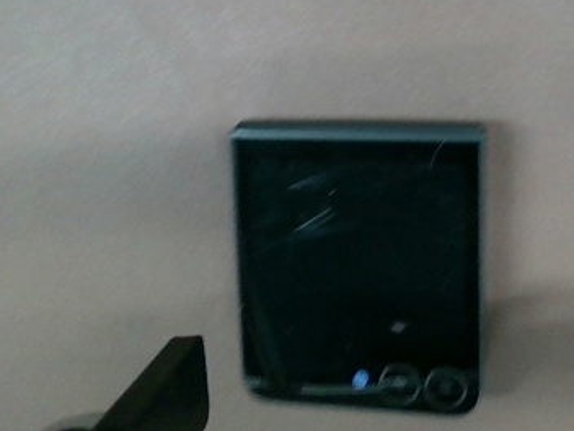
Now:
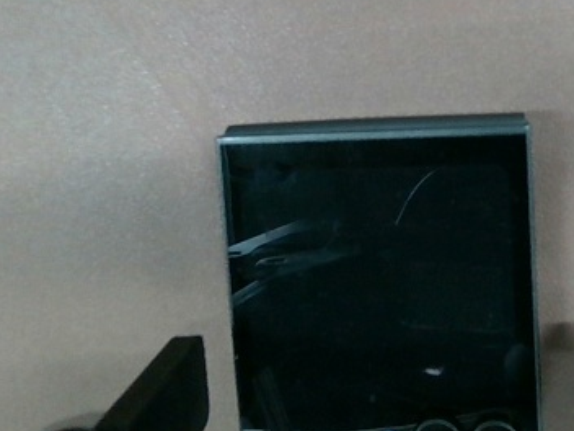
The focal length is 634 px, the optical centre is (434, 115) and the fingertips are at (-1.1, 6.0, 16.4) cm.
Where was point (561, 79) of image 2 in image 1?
[515, 94]
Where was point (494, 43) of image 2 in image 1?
[461, 62]
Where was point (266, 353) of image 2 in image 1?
[265, 308]
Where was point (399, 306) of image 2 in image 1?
[373, 275]
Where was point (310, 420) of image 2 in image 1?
[299, 362]
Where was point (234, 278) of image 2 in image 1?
[240, 246]
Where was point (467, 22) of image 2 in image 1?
[439, 43]
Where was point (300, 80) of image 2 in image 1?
[301, 83]
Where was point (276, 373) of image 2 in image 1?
[272, 324]
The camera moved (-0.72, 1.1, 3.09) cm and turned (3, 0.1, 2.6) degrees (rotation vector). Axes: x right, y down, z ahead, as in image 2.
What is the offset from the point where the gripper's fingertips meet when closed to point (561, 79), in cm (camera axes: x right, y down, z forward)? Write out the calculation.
Match in image 1: (515, 94)
Lens distortion: small
Without the rotation = (515, 94) rotated by (-3, -0.1, -2.6) degrees = (514, 124)
Disparity in x = 514 - 561 = -47 px
Pixels from centre = 514 - 434 = 80 px
Depth = (focal length × move right - pixels from centre × move ahead) / disparity = (634 × (-0.72) - 80 × 3.09) / (-47) = (-456.48 - 247.2) / (-47) = -703.68 / (-47) = 15.0 cm
Right of the camera = (x - centre x) × depth / focal length = (561 - 434) × 15.0 / 634 = 3.0 cm
Down from the camera = (y - centre y) × depth / focal length = (79 - 115) × 15.0 / 634 = -0.9 cm
Offset = (right, down, depth) - fingertips = (3.0, -0.9, 15.0) - (-1.1, 6.0, 16.4) = (4.1, -6.9, -1.4) cm
Between the fingers? no
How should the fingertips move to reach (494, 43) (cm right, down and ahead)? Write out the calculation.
Match in image 1: (461, 62)
Lens distortion: small
Without the rotation = (461, 62) rotated by (-3, -0.1, -2.6) degrees = (458, 94)
Disparity in y = 94 - 43 = 51 px
Pixels from centre = 94 - 115 = -21 px
Depth = (focal length × move down - pixels from centre × move ahead) / disparity = (634 × 1.1 - (-21) × 3.09) / 51 = (697.4 - (-64.89)) / 51 = 762.29 / 51 = 14.9 cm
Right of the camera = (x - centre x) × depth / focal length = (494 - 434) × 14.9 / 634 = 1.4 cm
Down from the camera = (y - centre y) × depth / focal length = (43 - 115) × 14.9 / 634 = -1.7 cm
Offset = (right, down, depth) - fingertips = (1.4, -1.7, 14.9) - (-1.1, 6.0, 16.4) = (2.5, -7.7, -1.5) cm
Between the fingers? no
